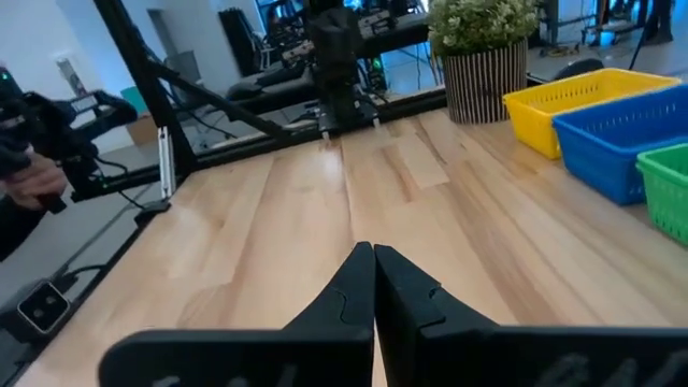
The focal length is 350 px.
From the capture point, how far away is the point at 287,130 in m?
0.728

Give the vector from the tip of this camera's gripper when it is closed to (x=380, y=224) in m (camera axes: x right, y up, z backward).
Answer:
(0.033, -0.014, -0.299)

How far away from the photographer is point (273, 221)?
473 millimetres

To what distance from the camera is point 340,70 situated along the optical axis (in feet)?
2.214

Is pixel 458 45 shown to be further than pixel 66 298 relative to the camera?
Yes

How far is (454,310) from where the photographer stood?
0.066m

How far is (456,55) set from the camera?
55.4 centimetres

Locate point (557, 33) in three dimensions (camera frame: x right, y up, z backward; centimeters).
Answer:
(227.6, 171.8, -368.2)

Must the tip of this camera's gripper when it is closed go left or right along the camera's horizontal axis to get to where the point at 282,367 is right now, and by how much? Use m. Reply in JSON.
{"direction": "left", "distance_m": 0.017}

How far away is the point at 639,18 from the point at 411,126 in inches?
160.33

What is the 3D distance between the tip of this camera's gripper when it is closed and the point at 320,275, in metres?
0.255

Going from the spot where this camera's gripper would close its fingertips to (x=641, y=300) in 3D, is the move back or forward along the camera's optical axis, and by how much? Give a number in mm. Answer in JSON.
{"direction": "forward", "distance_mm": 144}

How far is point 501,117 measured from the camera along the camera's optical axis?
580mm

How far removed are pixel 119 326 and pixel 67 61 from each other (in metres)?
4.932

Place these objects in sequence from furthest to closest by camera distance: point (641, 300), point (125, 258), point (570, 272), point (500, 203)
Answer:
point (125, 258) > point (500, 203) > point (570, 272) > point (641, 300)

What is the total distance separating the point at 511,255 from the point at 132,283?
42.8 centimetres

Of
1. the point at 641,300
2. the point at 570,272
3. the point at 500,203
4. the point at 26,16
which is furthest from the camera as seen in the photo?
the point at 26,16

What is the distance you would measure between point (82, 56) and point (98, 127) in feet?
14.360

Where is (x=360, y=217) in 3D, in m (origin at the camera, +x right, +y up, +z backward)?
(0.022, -0.026, -0.429)

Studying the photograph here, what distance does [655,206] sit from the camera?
0.288 meters

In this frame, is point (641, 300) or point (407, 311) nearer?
point (407, 311)

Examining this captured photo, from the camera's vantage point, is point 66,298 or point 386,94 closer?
point 66,298

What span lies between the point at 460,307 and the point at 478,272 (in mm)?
265

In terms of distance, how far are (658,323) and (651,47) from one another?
3.873 metres

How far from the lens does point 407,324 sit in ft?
0.223

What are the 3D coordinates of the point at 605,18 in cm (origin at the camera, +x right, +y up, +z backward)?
(261.7, 176.2, -345.6)

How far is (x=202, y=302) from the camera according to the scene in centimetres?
36.2
